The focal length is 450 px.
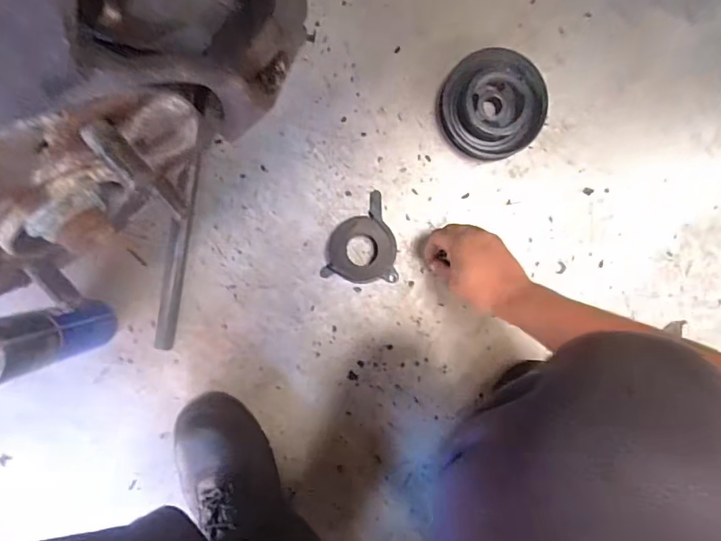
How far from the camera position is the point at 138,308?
0.63 metres

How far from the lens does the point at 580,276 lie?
2.000 ft

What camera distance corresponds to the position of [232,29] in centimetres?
19.4

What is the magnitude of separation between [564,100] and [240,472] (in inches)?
25.49

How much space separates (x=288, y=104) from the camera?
60.7 cm

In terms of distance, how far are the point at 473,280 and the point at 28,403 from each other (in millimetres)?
618

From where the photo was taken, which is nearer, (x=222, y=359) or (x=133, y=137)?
(x=133, y=137)

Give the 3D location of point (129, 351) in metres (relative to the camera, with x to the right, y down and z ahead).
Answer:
(-0.316, 0.112, 0.638)

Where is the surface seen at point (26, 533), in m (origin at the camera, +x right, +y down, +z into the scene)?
(-0.460, 0.364, 0.651)

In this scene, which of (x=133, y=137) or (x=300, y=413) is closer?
(x=133, y=137)

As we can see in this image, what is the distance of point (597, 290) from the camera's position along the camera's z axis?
0.61 meters

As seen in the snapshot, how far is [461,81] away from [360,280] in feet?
0.96

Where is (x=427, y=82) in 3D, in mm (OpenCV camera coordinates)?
(92, -255, 604)

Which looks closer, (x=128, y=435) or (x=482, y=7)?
(x=482, y=7)

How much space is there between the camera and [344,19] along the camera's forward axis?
60.3cm

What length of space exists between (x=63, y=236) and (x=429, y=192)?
0.48 m

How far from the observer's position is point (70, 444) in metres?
0.64

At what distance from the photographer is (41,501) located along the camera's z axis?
25.71 inches

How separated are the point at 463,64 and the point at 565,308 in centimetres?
33.7

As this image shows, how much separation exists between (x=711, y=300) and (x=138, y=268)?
2.631 ft

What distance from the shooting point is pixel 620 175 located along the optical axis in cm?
60.1
